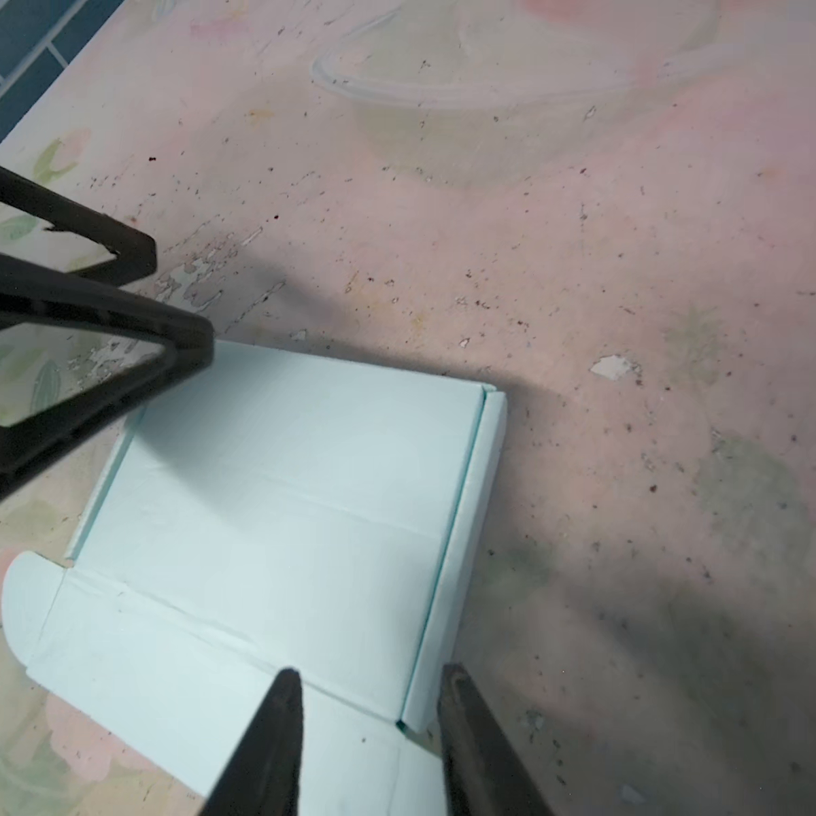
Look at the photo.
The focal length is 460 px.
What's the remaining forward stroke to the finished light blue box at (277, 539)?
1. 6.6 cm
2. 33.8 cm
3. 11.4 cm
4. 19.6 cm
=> 1
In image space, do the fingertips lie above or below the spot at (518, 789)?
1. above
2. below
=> 1
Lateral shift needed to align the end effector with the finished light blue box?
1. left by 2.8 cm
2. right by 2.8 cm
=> 1
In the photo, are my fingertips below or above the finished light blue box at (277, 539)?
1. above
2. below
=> 2
